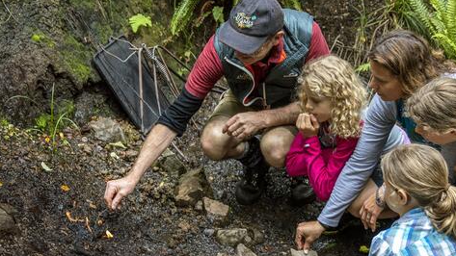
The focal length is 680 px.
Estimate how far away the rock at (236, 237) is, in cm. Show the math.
Edges: (214, 237), (264, 236)
Actual size ≈ 36.7 cm
Size in the image = sqrt((264 - 214)^2 + (237 - 236)^2) = 50 px
Distance = focal length * actual size / size in the image = 680 * 36.7 / 50 = 499.1 cm
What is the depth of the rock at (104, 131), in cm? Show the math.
Edges: (89, 130), (123, 130)
Actual size ≈ 29.2 cm
Size in the image = 123 - 89 = 34 px
Distance = focal length * actual size / size in the image = 680 * 29.2 / 34 = 584.0 cm
